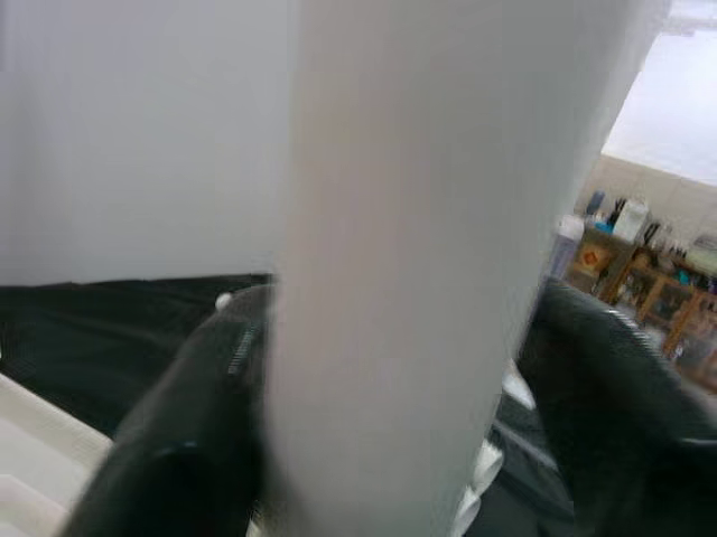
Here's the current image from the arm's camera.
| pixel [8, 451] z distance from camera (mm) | 295 |
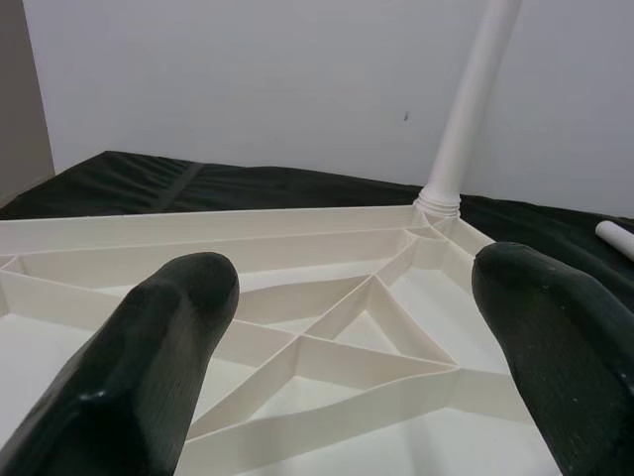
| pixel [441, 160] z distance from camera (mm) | 416 |
